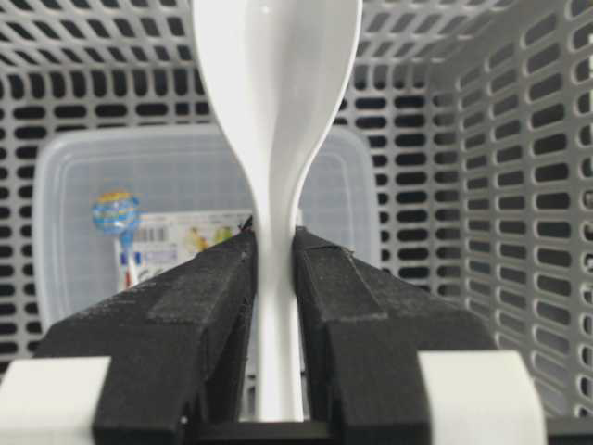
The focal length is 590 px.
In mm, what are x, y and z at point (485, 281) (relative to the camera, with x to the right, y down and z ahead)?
(136, 43, 403)

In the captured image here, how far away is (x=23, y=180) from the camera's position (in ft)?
1.39

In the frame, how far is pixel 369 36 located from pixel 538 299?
198 mm

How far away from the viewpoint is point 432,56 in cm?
42.1

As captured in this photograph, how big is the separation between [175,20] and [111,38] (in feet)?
0.14

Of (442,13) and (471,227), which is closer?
(442,13)

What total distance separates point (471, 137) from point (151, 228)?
0.747 ft

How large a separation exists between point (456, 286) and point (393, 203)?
0.08 m

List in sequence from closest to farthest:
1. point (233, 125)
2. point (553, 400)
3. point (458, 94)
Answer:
point (233, 125) < point (553, 400) < point (458, 94)

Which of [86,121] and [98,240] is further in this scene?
[86,121]

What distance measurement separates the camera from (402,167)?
44.1 cm

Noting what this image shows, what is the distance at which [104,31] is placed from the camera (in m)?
0.37

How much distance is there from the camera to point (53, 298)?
0.35 meters

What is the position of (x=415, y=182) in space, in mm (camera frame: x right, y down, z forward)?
(98, -28, 446)

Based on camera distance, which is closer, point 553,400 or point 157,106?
point 553,400

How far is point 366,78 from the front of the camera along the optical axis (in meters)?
0.44

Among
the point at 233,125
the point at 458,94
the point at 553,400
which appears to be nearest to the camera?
the point at 233,125

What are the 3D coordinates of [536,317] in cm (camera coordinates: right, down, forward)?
(14.9, 5.9, 35.0)

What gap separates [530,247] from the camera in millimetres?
352

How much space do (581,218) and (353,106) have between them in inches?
7.26

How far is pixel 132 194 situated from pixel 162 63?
0.11 m

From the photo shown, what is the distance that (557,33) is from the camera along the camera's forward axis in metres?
0.32

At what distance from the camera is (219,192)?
35.9 centimetres
